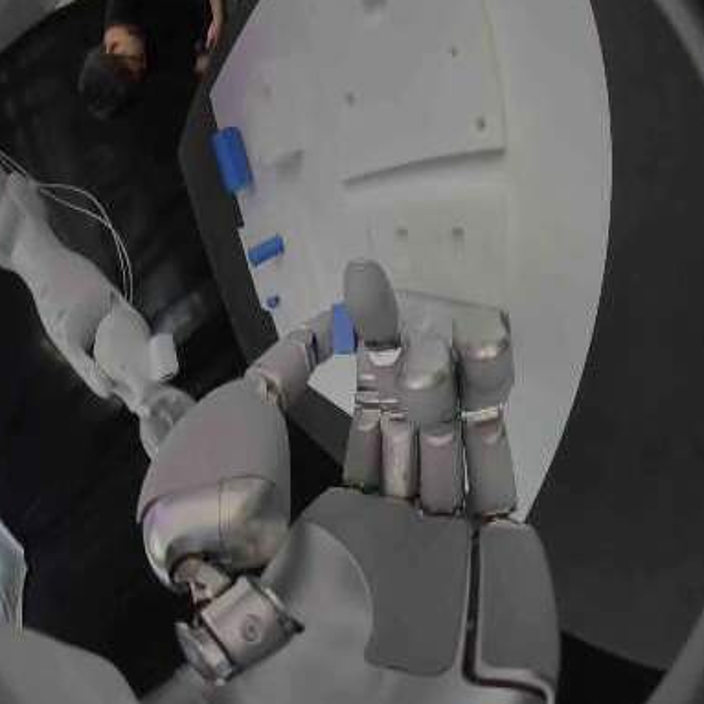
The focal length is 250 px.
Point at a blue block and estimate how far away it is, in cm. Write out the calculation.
Pixel: (232, 155)
Endpoints: (224, 128), (240, 191)
Apparent size = sqrt((240 - 224)^2 + (191 - 128)^2) = 65 px
Real size: about 6.3 cm
Distance from the camera = focal length * real size / apparent size = 250 * 6.3 / 65 = 24.2 cm
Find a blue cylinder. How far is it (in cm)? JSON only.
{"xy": [260, 254], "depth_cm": 23.1}
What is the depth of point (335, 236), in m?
0.203
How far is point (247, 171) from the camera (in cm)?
25.2
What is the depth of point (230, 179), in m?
0.245
